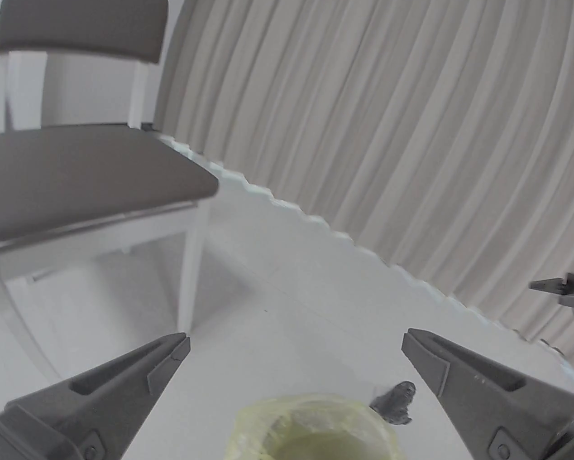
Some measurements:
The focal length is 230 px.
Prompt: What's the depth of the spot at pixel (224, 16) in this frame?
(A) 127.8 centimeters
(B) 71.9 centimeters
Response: (A) 127.8 centimeters

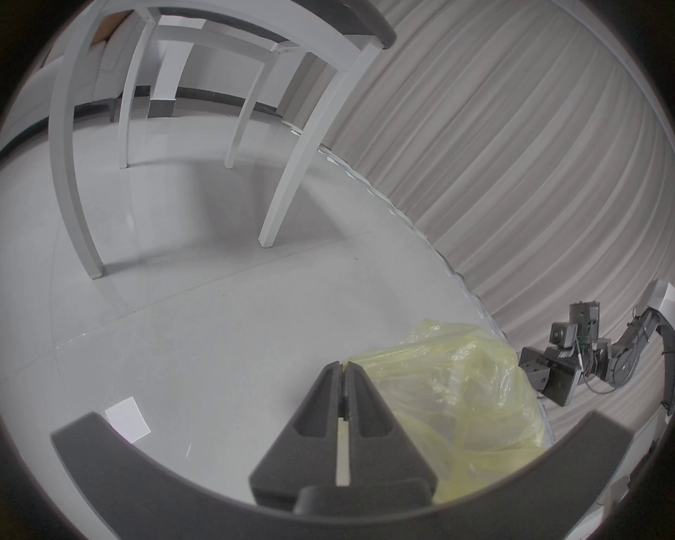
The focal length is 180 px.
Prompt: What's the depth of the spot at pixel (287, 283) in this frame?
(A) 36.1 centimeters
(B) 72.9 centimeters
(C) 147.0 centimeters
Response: (A) 36.1 centimeters

